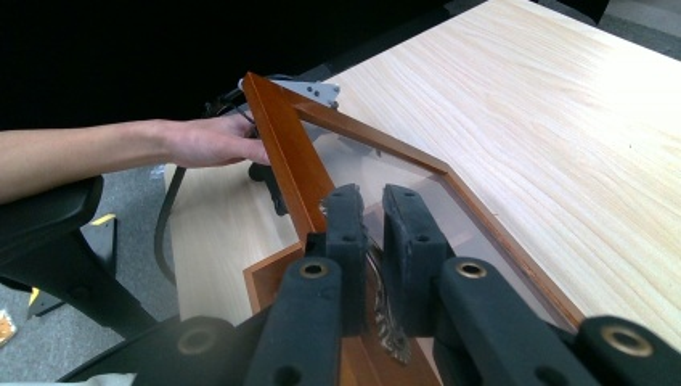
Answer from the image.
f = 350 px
distance from the surface at <654, 160> to the surface at <493, 127>?
A) 31.6cm
B) 14.5cm
B
What distance is the surface at <490, 253> from the camera at?
A) 12.4cm
B) 26.6cm
B
I'd like to know which is nearer the camera: the surface at <82, 47> or the surface at <111, 197>.
A) the surface at <82, 47>
B) the surface at <111, 197>
A
Compute the depth difference, the surface at <580, 82> minus the surface at <654, 160>.
A) 11.1cm
B) 15.6cm
C) 22.0cm
D) 7.9cm
D
How far does the surface at <228, 213> lie from the point of view of this shot?
A) 41.8cm
B) 24.1cm
C) 13.9cm
A
